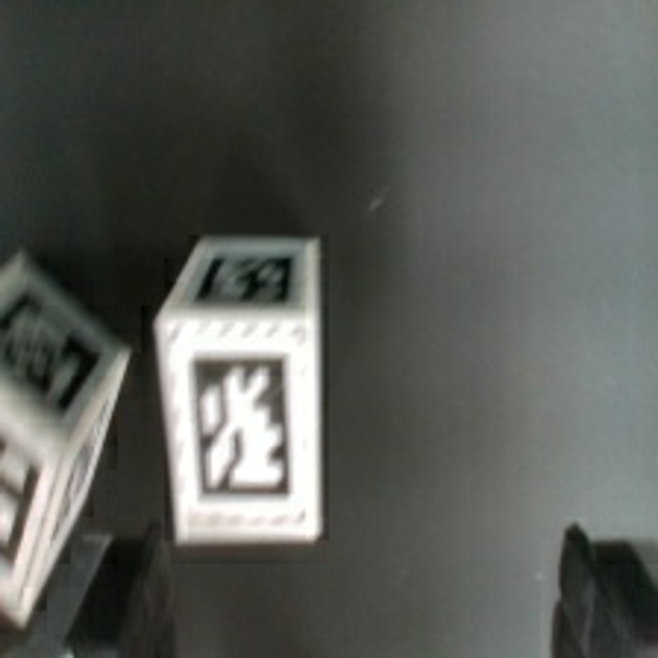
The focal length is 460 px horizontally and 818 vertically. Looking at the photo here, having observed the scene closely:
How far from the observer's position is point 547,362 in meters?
0.128

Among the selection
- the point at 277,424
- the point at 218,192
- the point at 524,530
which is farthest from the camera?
the point at 524,530

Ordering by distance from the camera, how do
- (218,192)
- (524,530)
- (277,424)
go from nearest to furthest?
(277,424) → (218,192) → (524,530)

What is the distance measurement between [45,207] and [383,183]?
8.6 cm

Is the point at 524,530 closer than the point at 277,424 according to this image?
No

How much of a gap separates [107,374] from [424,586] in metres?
0.097

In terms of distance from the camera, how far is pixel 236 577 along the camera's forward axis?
0.142 meters

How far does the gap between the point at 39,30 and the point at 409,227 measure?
0.093 m

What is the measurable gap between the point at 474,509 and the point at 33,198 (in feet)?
0.422

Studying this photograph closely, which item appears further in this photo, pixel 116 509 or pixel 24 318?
pixel 116 509

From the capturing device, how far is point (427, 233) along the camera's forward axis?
120mm

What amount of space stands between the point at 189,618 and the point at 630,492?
0.440 ft

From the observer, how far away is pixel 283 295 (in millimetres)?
99

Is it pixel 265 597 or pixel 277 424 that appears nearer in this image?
pixel 277 424

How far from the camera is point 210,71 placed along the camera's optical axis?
11.2 centimetres

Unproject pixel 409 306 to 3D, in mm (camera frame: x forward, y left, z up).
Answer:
(124, -20, 3)

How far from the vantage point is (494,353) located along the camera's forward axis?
0.127m

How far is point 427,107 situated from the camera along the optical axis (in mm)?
114

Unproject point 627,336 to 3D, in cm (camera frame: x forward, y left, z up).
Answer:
(12.7, -8.0, -0.2)

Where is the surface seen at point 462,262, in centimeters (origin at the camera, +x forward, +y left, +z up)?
(12.2, -3.4, 0.9)

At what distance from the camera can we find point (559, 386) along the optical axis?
0.129 metres

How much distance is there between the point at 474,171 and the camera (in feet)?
0.384

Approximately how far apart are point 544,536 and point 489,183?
6.4 cm
